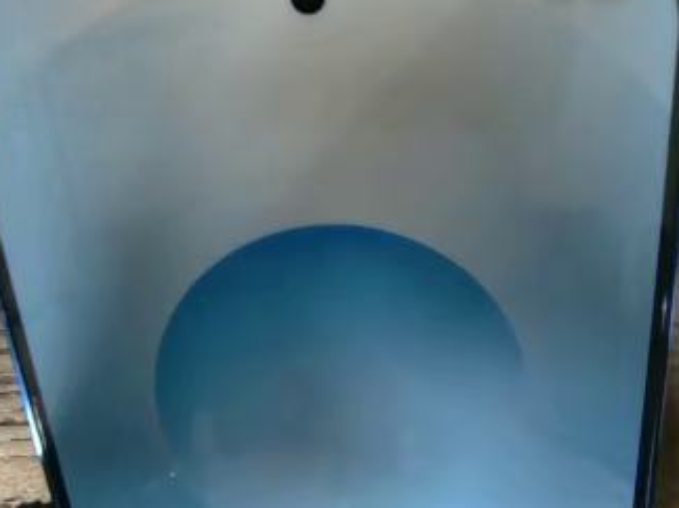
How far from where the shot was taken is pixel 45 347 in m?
0.09

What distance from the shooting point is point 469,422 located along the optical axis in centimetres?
8.3

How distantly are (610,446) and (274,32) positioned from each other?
2.51 inches

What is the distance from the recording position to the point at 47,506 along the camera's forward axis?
9.2 cm

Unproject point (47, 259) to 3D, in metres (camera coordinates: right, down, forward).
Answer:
(-0.033, 0.001, 0.082)

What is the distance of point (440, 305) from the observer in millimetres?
79

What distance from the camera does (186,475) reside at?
89 millimetres

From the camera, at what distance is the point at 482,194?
0.07 meters

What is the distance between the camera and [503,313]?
0.259 feet

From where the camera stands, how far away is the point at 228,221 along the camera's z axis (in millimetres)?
78

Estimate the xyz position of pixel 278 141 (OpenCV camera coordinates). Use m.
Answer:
(-0.006, -0.012, 0.075)

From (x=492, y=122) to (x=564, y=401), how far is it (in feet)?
0.12

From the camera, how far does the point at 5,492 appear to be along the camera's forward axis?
0.10m

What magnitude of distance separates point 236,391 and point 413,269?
0.03 meters

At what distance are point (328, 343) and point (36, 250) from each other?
3.5cm

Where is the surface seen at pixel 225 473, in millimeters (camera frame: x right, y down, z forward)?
(-14, 28, 88)
